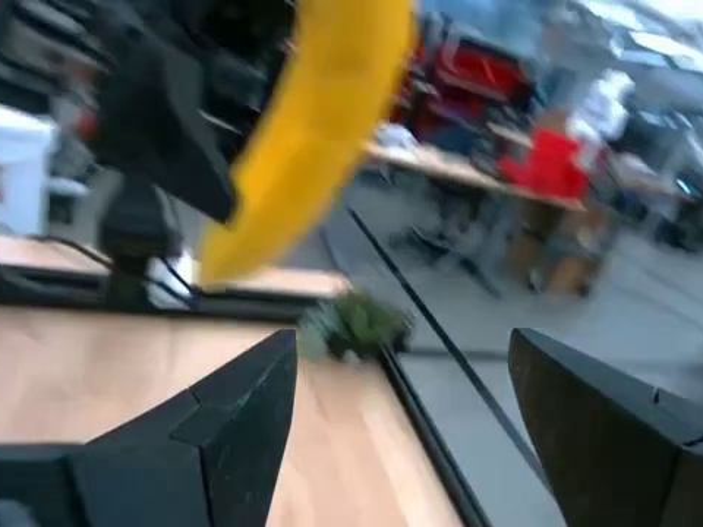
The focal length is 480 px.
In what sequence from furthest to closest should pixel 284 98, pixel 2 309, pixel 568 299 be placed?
1. pixel 568 299
2. pixel 2 309
3. pixel 284 98

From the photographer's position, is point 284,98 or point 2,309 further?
point 2,309

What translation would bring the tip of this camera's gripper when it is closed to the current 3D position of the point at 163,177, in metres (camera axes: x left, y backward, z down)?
(0.092, -0.093, -0.056)

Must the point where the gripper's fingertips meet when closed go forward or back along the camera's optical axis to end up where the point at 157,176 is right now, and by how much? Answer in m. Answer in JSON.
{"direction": "forward", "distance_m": 0.095}

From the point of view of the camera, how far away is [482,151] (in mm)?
3340

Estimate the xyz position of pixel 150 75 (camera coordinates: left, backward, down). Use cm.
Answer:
(8.3, -19.4, -7.7)

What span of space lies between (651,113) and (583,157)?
7.919ft

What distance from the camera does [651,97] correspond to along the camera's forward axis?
4.65m

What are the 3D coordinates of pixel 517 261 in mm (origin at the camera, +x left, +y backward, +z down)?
(-1282, -3621, -16)

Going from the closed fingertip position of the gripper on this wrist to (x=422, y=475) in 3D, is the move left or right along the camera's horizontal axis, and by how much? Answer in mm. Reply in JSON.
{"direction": "right", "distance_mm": 70}

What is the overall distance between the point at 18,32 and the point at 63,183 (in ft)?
8.89

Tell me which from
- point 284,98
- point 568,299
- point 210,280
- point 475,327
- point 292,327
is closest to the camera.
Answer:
point 284,98

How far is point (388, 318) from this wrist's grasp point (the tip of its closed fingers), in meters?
0.55

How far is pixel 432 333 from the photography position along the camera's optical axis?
2.52m

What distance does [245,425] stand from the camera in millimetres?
72

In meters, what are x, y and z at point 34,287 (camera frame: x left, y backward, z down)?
(0.401, -0.596, 0.031)

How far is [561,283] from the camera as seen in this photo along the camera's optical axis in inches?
139.55

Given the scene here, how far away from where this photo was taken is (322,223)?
347.8 centimetres

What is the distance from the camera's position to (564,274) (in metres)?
3.51

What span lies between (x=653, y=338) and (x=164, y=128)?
12.779 feet

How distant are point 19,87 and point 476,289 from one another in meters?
3.21

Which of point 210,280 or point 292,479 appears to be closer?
point 210,280

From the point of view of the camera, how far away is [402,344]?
31.05 inches

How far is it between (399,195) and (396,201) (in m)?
0.20

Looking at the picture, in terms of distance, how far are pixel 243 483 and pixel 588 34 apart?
18.422 ft

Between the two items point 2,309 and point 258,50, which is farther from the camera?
point 2,309

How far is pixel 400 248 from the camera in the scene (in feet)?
11.46
